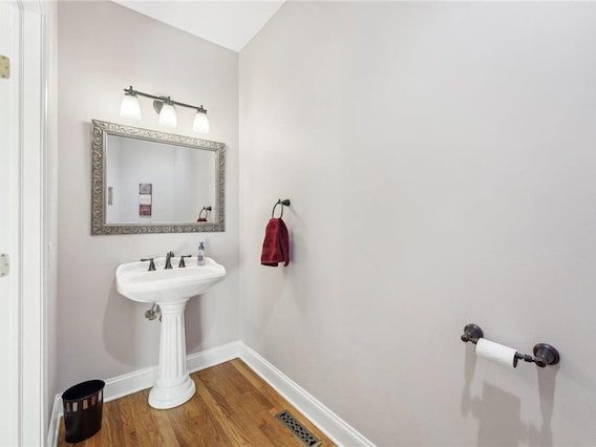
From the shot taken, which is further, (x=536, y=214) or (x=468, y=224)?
(x=468, y=224)

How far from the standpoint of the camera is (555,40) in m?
0.81

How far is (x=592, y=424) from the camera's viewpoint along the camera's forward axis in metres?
0.77

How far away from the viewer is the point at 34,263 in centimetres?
118

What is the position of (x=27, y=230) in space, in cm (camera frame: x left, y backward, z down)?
(111, -116, 3)

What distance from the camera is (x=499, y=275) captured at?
0.94 metres

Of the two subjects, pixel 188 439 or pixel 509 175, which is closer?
pixel 509 175

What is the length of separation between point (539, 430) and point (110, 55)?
9.40 feet

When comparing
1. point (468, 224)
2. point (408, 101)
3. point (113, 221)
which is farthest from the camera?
point (113, 221)

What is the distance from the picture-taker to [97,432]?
5.22 feet

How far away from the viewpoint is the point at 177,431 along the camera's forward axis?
161 centimetres

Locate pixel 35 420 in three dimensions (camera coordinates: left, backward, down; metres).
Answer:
(1.11, -1.19, 0.83)

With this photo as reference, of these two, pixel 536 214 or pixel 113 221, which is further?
pixel 113 221

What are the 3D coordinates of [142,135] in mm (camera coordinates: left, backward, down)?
(1094, -1970, -617)

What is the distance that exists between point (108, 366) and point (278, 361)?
3.78ft

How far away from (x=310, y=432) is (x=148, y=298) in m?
1.23

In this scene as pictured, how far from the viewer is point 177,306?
6.10 ft

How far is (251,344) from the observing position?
231cm

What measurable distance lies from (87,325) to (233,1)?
2.34m

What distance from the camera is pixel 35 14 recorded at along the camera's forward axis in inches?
47.1

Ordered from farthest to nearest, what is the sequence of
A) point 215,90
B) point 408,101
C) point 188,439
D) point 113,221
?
point 215,90 → point 113,221 → point 188,439 → point 408,101

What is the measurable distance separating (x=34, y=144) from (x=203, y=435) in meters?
1.69

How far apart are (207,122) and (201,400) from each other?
1.99m
